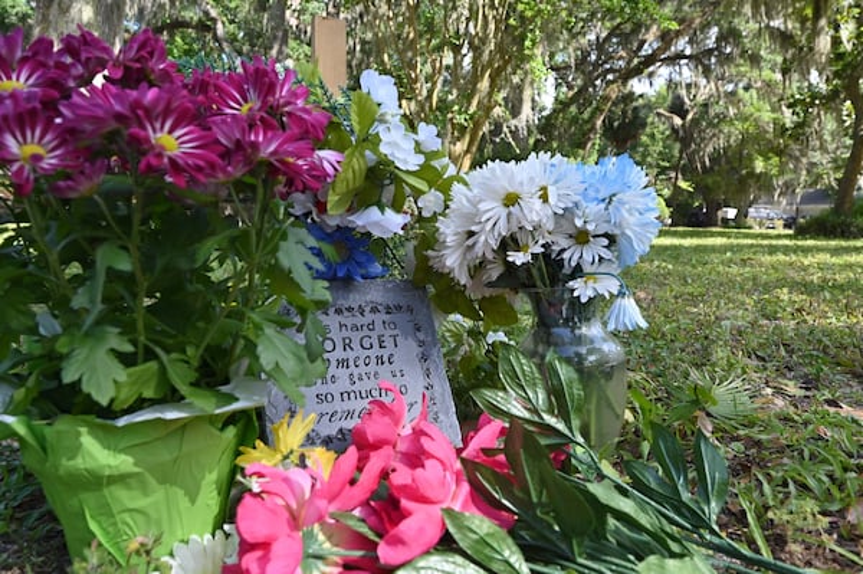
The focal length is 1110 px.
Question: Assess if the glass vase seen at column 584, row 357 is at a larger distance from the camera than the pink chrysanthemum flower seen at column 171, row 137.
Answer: yep

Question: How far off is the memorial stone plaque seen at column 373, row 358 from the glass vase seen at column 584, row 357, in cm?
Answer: Approximately 24.6 centimetres.

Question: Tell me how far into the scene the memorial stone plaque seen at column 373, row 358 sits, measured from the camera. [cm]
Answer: 129.3 centimetres.

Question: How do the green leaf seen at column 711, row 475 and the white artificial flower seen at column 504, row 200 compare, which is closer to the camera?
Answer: Closer: the green leaf

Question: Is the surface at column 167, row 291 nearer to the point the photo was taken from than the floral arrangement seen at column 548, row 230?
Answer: yep

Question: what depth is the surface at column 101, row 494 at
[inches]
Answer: Around 39.9 inches.

